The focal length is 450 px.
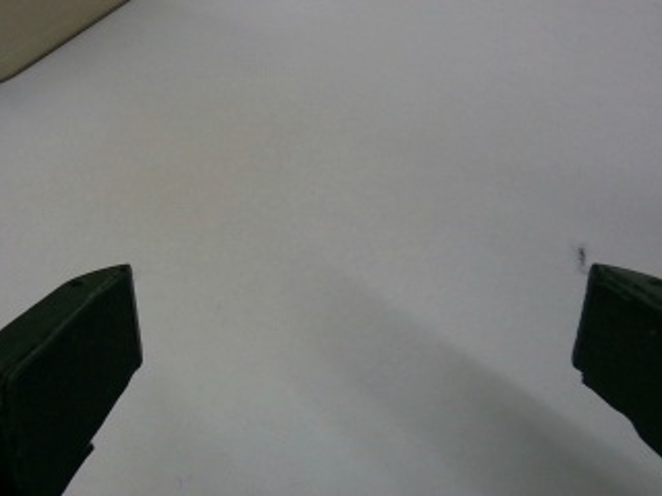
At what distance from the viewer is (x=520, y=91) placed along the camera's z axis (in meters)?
0.203

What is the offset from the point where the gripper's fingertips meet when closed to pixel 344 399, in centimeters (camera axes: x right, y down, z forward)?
(0.0, 4.1, 2.7)

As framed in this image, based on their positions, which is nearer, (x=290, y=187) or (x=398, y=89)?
(x=290, y=187)

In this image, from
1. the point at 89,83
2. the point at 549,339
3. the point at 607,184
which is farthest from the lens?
the point at 89,83

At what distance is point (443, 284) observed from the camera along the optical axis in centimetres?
15.5

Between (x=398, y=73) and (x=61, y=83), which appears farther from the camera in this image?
(x=61, y=83)

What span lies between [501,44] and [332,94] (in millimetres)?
88

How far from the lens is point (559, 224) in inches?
6.22

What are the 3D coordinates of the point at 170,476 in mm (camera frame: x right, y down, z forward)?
(-50, 71, 138)

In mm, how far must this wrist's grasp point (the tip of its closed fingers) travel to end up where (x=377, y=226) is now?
68

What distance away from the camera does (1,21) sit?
0.338 meters

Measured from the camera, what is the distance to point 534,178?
0.565ft

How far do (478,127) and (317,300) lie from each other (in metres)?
0.104

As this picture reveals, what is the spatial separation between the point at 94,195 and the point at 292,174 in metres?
0.115

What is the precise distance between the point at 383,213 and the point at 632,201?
8.5 cm

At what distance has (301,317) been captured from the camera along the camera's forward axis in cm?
16.1

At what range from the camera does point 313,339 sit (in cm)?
15.4

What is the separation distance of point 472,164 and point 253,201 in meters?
0.095

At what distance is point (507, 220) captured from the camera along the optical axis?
16.4cm

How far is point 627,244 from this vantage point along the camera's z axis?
0.147 meters

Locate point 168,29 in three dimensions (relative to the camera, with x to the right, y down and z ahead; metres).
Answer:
(-0.127, -0.171, 0.344)

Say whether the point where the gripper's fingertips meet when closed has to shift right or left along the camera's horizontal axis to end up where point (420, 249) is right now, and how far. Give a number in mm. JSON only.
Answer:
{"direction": "right", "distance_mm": 28}

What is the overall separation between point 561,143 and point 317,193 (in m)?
0.099

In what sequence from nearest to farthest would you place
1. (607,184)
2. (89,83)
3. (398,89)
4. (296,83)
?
(607,184)
(398,89)
(296,83)
(89,83)

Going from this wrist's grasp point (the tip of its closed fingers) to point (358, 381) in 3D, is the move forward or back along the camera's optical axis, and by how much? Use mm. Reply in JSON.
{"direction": "forward", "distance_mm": 29}

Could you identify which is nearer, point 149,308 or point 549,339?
point 549,339

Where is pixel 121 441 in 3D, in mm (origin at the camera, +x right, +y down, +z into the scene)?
(-71, 65, 149)
